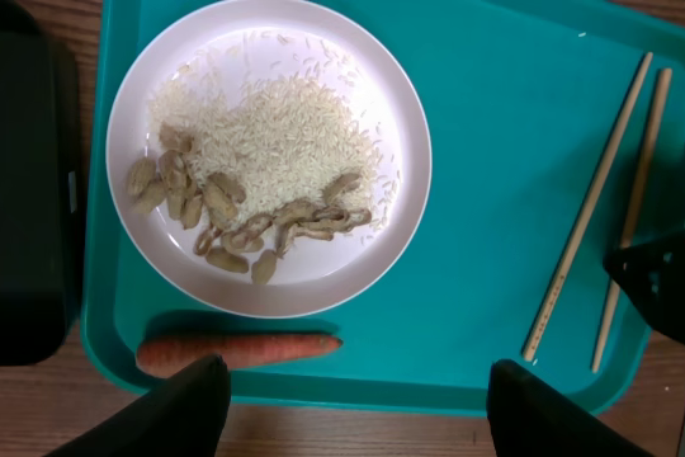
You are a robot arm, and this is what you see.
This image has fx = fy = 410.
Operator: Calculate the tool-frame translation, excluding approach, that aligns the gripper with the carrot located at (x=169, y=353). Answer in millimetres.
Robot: 117 mm to the left / 108 mm down.
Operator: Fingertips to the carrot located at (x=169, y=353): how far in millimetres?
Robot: 202 mm.
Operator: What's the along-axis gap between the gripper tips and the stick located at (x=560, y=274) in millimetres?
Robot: 194 mm.
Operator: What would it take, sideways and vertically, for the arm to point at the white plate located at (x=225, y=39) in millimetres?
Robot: 76 mm to the left / 66 mm up.
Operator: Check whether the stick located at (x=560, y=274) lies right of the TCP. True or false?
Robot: True.
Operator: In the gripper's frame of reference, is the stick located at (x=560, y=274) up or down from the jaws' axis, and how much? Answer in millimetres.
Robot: 95 mm down.
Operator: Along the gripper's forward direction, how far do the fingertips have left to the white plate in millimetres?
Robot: 183 mm.
